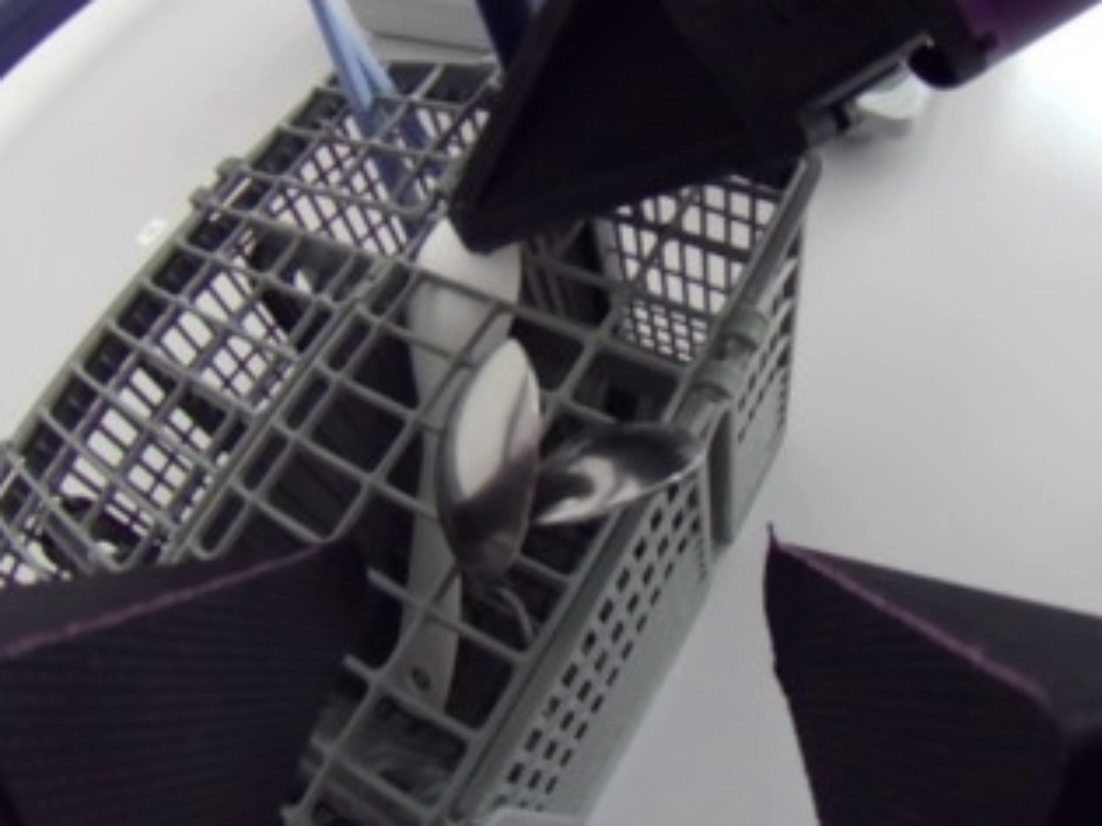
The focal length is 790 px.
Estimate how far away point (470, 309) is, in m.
0.160
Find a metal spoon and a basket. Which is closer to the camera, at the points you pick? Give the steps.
Metal spoon: pixel (627, 460), depth ~ 13.2 cm
Basket: pixel (295, 400), depth ~ 15.2 cm
Comparison: 13.2 < 15.2
Answer: metal spoon
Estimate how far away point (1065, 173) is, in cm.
31.6
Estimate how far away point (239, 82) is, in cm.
45.8
